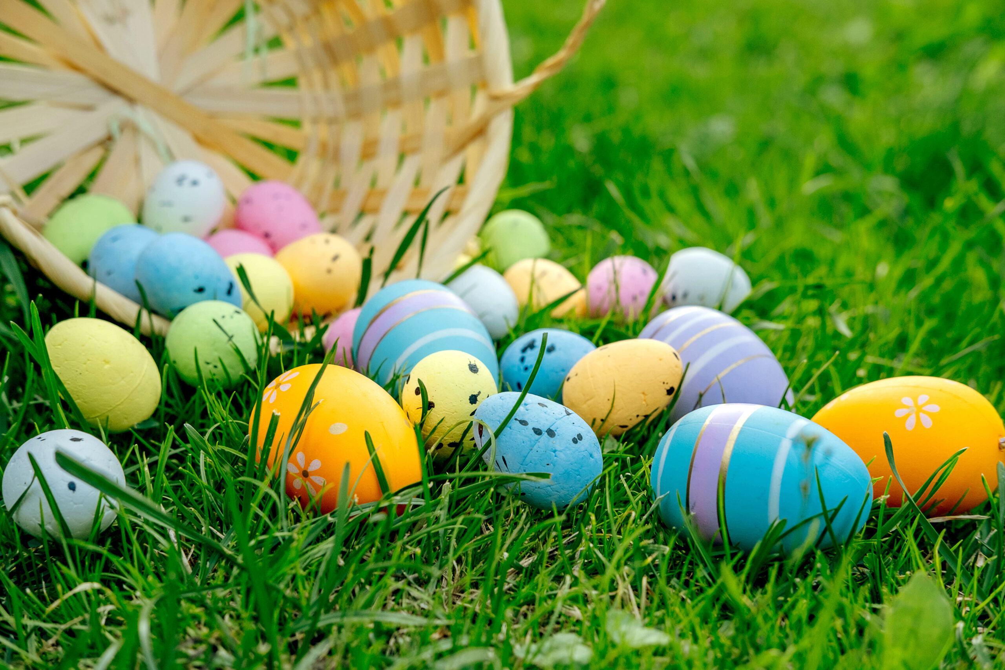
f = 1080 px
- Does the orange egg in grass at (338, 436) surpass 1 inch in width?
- Yes.
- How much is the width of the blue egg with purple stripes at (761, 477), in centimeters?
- 3.8 centimeters.
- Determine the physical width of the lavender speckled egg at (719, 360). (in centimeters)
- 3.7 centimeters.
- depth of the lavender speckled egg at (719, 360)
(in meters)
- 0.339 meters.
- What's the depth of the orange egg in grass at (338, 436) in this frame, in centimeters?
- 28.9 centimeters.
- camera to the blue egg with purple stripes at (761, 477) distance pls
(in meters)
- 0.280 meters.
